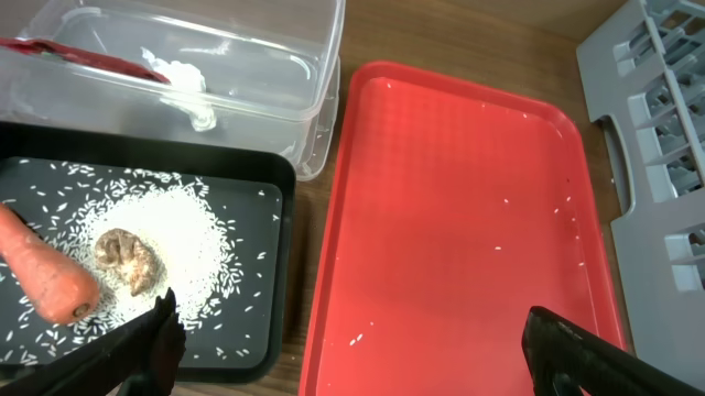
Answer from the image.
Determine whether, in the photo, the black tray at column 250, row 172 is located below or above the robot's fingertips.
Above

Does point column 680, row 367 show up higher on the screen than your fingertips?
No

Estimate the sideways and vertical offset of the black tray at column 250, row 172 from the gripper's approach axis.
94mm to the left; 51mm down

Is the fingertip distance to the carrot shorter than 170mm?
No

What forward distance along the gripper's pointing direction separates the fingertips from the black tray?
238mm

